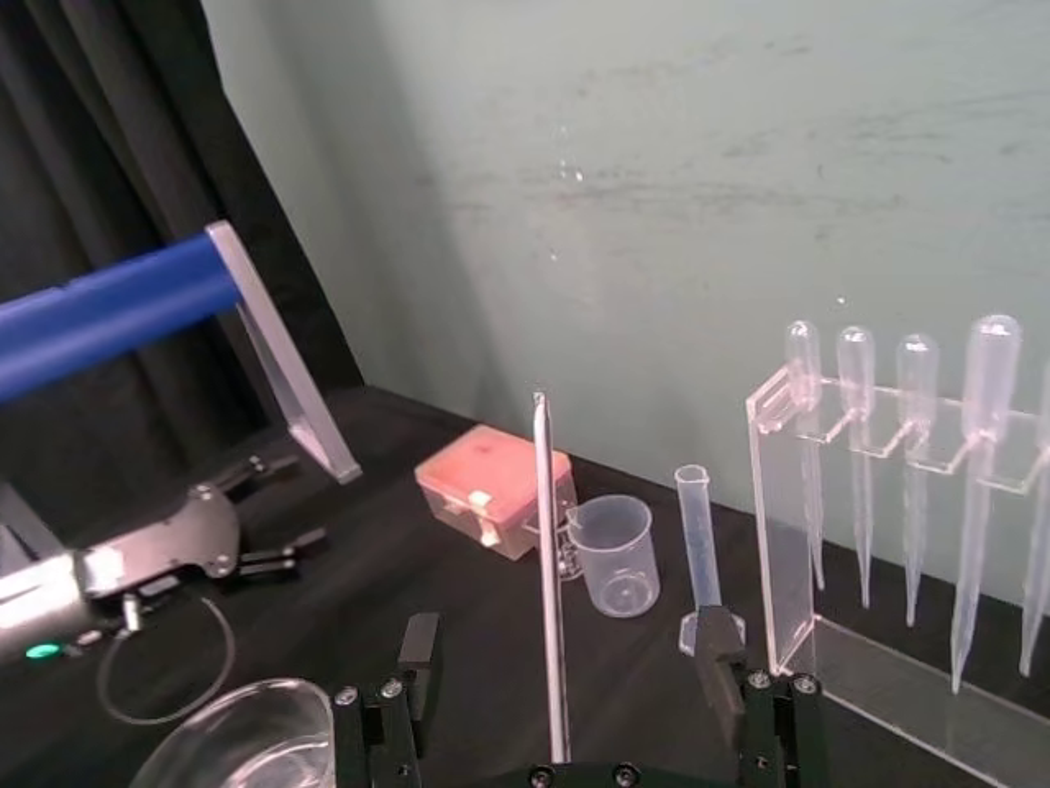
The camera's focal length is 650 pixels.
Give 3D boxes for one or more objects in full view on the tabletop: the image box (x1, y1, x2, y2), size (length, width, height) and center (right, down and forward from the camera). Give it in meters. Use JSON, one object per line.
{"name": "clear plastic beaker", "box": [568, 494, 660, 617], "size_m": [0.055, 0.055, 0.068], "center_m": [0.065, 0.114, 0.446]}

